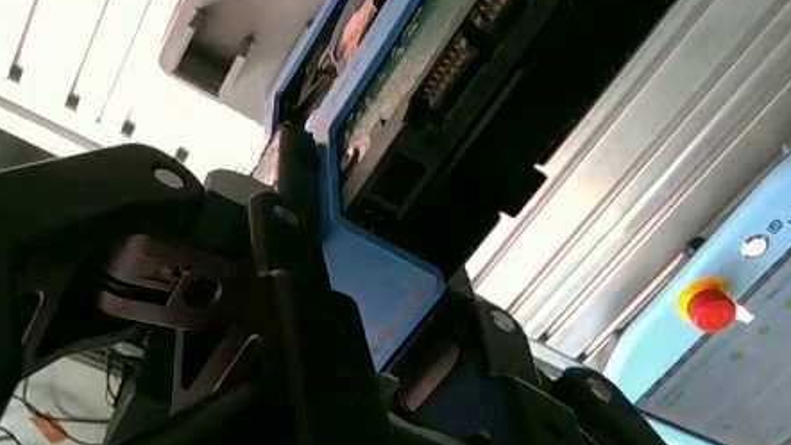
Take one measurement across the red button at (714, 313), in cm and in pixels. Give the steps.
True size ≈ 2.9 cm
Edges: (696, 294), (726, 325)
Size in pixels = √((726 − 696)² + (325 − 294)²) = 43 px
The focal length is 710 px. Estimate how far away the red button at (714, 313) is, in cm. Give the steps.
Depth = focal length × true size / size in pixels = 710 × 2.9 / 43 = 47.9 cm
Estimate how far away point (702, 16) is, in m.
0.430
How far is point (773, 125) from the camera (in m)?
0.466
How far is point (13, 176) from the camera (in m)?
0.097
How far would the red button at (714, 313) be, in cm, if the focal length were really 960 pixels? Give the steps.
Depth = focal length × true size / size in pixels = 960 × 2.9 / 43 = 64.7 cm
